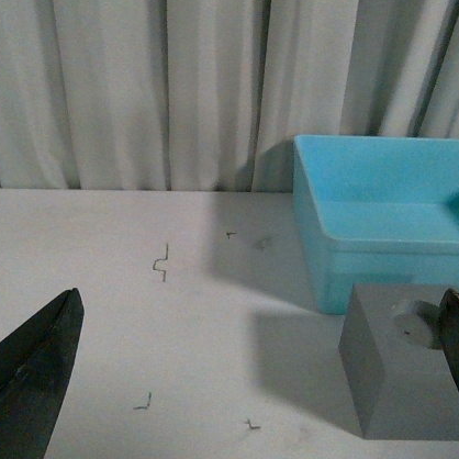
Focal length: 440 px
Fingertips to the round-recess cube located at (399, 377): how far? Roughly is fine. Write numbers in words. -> twenty-five centimetres
